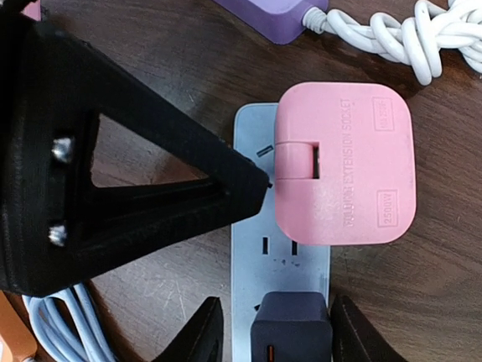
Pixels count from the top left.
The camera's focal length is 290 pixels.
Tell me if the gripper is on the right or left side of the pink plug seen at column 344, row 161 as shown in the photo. left
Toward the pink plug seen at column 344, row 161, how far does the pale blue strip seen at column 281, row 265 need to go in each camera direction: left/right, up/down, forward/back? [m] right: 0.023 m, up: 0.052 m and back: 0.028 m
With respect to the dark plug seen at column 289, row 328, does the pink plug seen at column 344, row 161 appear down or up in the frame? up
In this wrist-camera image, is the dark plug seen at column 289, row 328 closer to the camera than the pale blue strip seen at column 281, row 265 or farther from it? closer
